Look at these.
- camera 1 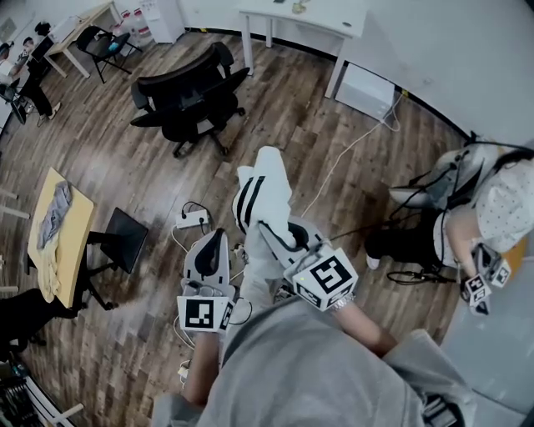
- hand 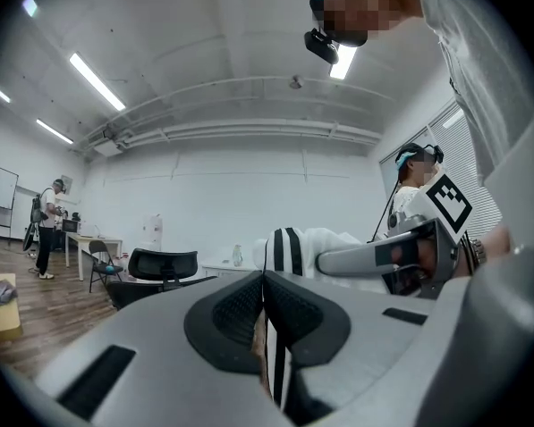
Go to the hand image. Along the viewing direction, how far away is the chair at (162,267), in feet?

1.6 feet.

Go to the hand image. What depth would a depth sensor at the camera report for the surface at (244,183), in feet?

7.2 feet.

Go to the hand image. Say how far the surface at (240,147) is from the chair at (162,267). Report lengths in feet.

7.7 feet.

